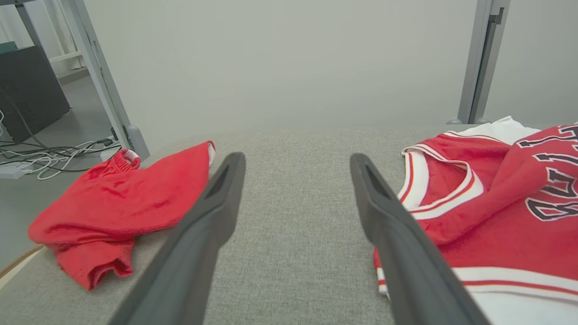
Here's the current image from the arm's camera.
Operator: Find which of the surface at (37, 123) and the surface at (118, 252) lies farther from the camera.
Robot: surface at (37, 123)
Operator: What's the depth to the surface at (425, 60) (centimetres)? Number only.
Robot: 60.5
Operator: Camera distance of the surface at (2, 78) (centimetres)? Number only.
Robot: 138.4
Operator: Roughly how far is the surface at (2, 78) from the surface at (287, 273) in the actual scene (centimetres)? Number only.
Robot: 193.4
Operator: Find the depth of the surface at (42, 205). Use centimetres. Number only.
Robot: 103.5
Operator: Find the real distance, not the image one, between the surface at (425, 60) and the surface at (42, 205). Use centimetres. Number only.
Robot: 135.2
